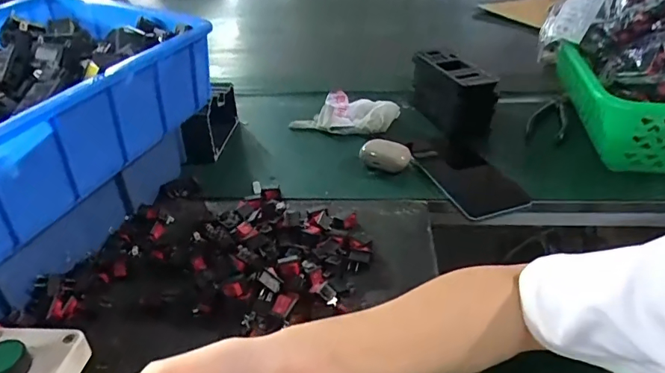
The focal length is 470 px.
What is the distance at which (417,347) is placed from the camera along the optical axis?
0.296 m

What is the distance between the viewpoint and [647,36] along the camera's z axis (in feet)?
1.807

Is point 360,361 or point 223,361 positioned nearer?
point 223,361

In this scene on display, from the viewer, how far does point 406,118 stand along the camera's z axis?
69.5 cm

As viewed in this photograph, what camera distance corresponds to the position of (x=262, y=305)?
1.240 ft

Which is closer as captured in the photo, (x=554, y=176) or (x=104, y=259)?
(x=104, y=259)

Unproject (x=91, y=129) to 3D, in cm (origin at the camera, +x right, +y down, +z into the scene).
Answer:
(-18.1, -4.3, 35.6)

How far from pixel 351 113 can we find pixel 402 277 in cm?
29.7

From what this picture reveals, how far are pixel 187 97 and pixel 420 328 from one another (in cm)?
30.7

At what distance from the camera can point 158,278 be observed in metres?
0.425

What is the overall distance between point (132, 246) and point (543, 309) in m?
0.351

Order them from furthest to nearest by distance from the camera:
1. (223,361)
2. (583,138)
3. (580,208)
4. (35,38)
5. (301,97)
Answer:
(301,97), (583,138), (580,208), (35,38), (223,361)

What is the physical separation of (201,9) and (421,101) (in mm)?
987

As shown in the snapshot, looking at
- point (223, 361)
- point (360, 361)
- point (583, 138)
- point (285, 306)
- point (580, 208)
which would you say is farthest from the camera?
point (583, 138)

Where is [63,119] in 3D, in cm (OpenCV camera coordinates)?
(-18.6, -4.6, 32.8)

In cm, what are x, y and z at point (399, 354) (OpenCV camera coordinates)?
(4.1, 10.2, 28.8)

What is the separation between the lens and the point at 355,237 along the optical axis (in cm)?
44.7

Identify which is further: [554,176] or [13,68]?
[554,176]

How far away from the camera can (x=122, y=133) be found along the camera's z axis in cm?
38.6

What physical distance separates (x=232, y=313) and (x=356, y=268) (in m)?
0.112

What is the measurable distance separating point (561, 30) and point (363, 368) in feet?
1.776

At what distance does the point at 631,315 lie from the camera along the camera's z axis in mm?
258

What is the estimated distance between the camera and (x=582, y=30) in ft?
1.965
